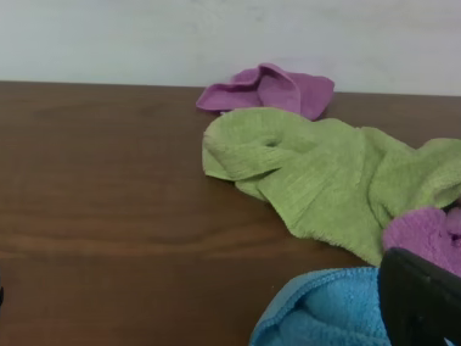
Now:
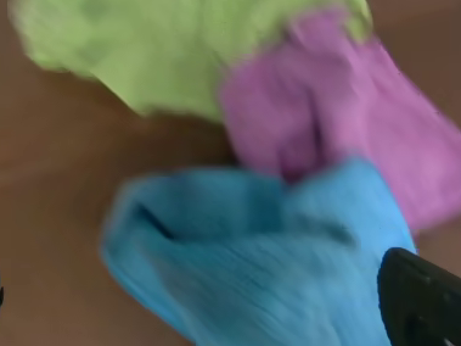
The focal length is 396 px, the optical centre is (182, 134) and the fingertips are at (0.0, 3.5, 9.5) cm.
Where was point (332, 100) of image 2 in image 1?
out of view
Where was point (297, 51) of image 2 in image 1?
out of view
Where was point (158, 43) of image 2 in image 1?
[328, 183]
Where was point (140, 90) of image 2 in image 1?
[303, 217]
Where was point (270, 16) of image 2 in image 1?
[446, 182]
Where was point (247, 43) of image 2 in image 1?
[422, 199]
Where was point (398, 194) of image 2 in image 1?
out of view
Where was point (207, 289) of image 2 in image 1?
out of view
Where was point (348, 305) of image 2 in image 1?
out of view
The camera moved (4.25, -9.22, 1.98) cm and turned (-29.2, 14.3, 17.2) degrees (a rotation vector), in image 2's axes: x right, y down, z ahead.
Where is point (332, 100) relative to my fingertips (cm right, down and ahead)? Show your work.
In image 1: out of view, so can't triangulate
Depth by eye ≈ 29.2 cm
Right of the camera = (x - centre x) · depth / focal length = (332 - 182) · 29.2 / 396 = 11.1 cm
Down from the camera = (y - centre y) · depth / focal length = (100 - 134) · 29.2 / 396 = -2.5 cm
Offset = (right, down, depth) - fingertips = (11.1, -2.5, 29.2) - (0.0, 3.5, 9.5) = (11.1, -6.0, 19.7) cm
Between the fingers? no
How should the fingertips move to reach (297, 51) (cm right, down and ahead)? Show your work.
In image 1: out of view, so can't triangulate
Depth by eye ≈ 29.4 cm
Right of the camera = (x - centre x) · depth / focal length = (297 - 182) · 29.4 / 396 = 8.5 cm
Down from the camera = (y - centre y) · depth / focal length = (51 - 134) · 29.4 / 396 = -6.2 cm
Offset = (right, down, depth) - fingertips = (8.5, -6.2, 29.4) - (0.0, 3.5, 9.5) = (8.5, -9.7, 19.9) cm
Between the fingers? no
